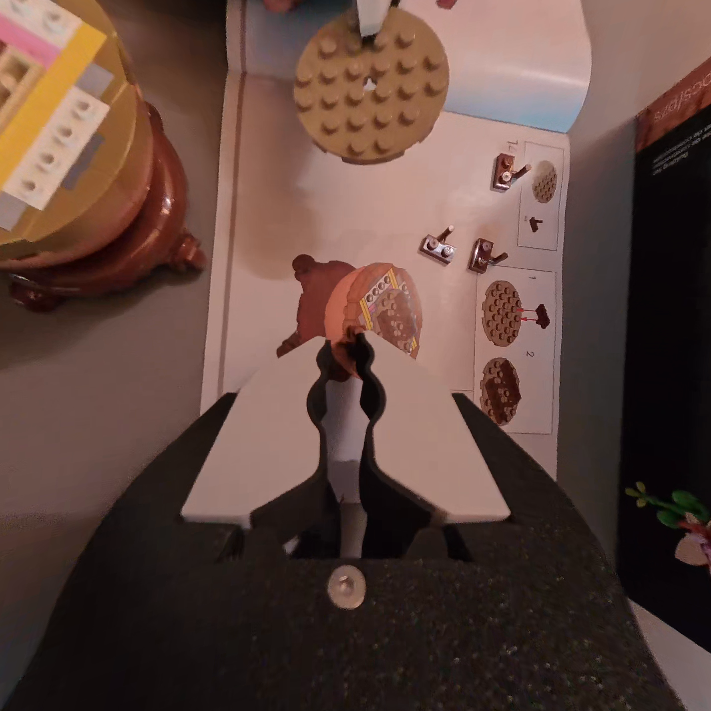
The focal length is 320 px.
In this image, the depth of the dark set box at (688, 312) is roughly 151 millimeters.
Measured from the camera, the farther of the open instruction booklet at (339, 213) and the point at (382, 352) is the open instruction booklet at (339, 213).
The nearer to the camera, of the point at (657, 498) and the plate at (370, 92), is the plate at (370, 92).
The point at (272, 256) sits 150 millimeters from the camera.
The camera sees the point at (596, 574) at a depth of 54 millimeters.
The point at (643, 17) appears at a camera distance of 195 millimeters.
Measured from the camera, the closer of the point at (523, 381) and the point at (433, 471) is the point at (433, 471).
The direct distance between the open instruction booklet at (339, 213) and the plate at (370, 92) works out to 57 millimeters.
